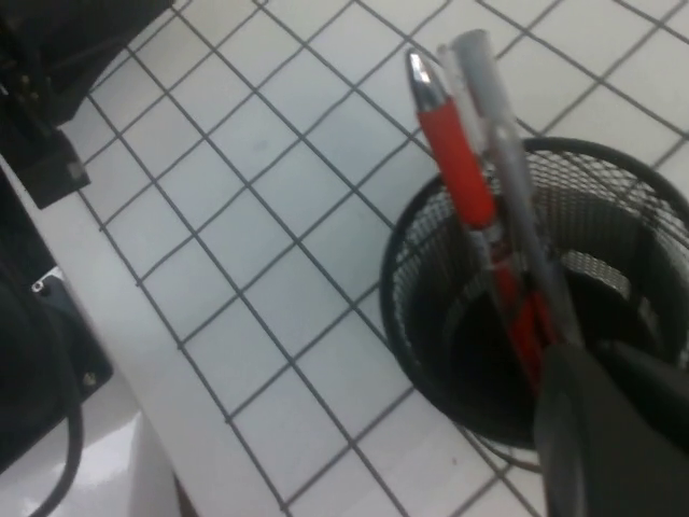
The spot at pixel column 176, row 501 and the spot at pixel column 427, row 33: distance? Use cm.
About 26.9 cm.
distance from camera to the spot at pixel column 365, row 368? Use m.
About 0.293 m.
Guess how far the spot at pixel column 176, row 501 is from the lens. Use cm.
About 29.9 cm.
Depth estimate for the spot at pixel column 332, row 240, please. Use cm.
About 32.5 cm.
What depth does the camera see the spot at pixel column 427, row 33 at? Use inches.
About 13.9 in.
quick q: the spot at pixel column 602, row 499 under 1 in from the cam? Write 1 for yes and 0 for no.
0
